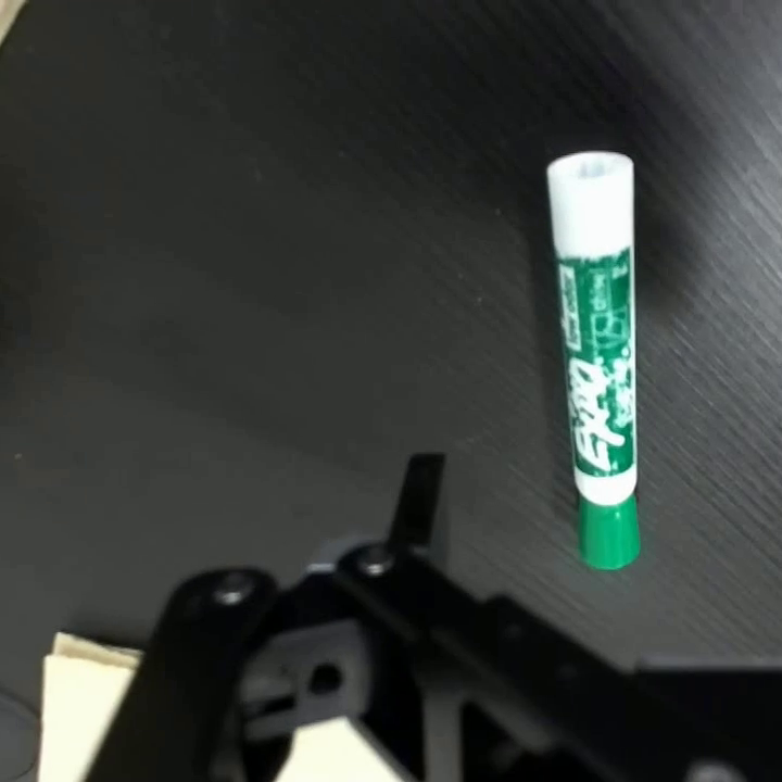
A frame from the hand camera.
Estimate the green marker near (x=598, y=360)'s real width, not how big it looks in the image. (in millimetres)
17 mm
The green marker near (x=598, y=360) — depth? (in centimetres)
18.7 cm
